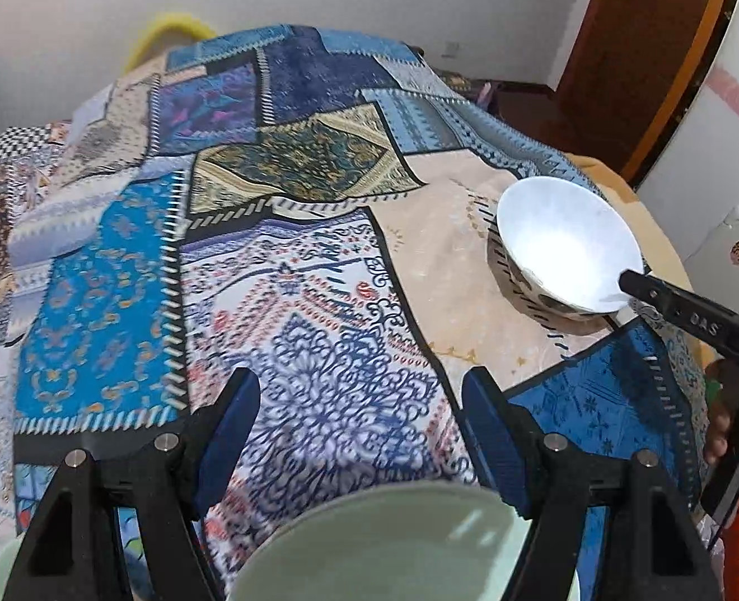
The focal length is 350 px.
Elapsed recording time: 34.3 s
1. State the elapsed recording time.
34.3 s
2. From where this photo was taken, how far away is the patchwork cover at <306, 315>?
0.234 meters
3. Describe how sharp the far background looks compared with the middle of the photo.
The far background looks softer and less detailed than the middle of the photo.
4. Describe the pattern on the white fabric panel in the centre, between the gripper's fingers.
dark blue swirling floral scrollwork
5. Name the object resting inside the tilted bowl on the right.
Nothing is resting inside the tilted bowl on the right; its white interior is empty.
